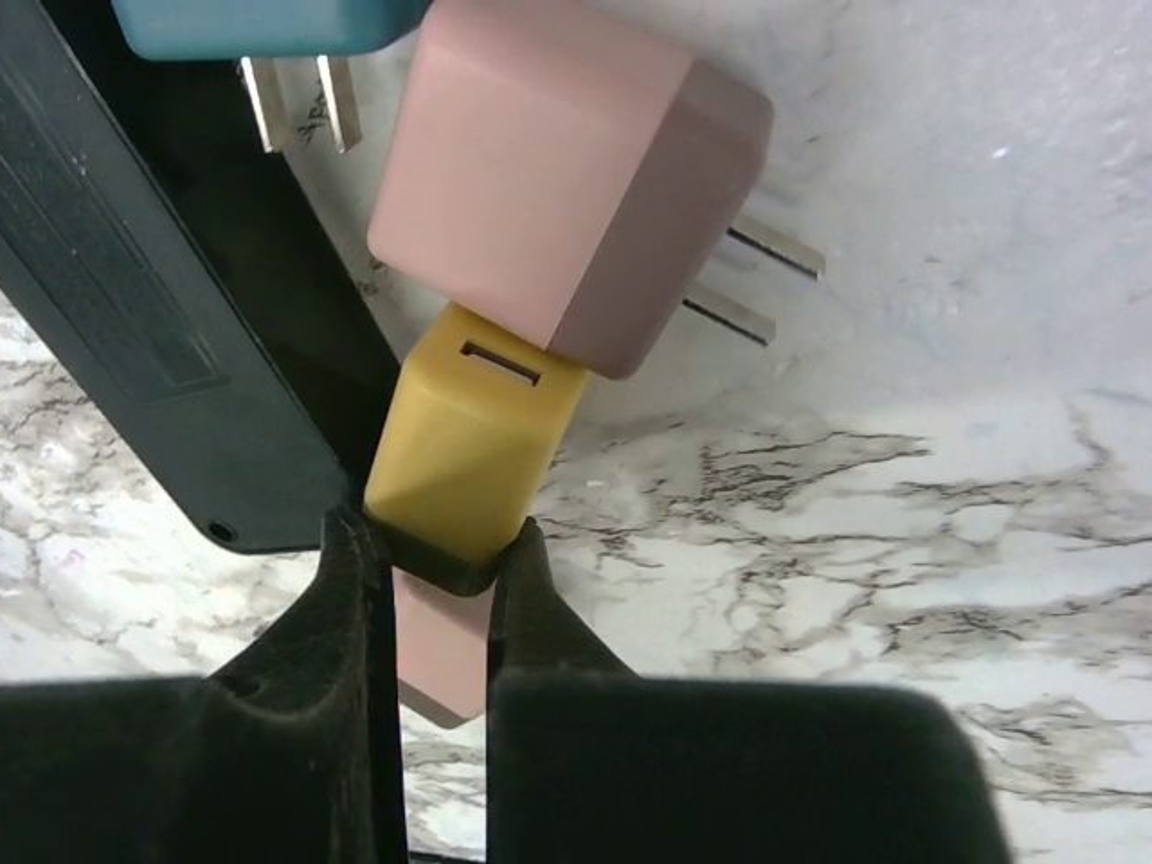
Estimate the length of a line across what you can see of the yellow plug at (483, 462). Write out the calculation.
True span ≈ 2.5 cm
Opposite edges: (387, 418), (539, 488)
Apparent span = √((539 - 387)² + (488 - 418)²) = 167 px
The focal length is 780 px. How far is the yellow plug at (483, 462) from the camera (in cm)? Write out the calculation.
Depth = focal length · true span / apparent span = 780 · 2.5 / 167 = 11.7 cm
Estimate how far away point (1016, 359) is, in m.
0.12
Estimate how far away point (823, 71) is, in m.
0.11
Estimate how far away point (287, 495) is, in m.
0.15
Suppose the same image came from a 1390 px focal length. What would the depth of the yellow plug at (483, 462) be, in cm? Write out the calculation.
Depth = focal length · true span / apparent span = 1390 · 2.5 / 167 = 20.8 cm
